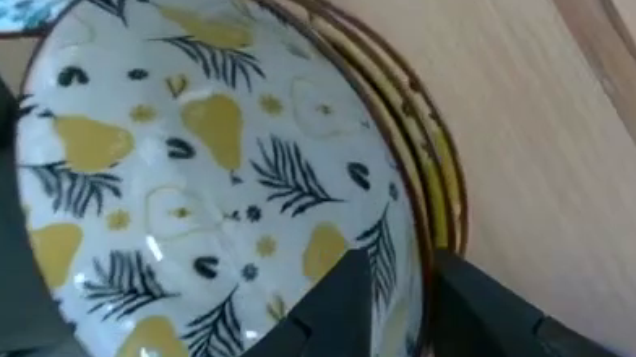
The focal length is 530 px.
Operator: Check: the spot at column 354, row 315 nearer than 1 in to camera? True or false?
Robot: False
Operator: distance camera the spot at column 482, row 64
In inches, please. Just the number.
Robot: 6.4
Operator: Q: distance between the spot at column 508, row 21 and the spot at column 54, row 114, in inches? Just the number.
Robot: 5.1
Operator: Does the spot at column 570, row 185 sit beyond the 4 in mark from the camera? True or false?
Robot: True
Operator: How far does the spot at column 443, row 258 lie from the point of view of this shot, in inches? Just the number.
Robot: 3.8
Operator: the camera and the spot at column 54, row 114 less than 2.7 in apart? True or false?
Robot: False
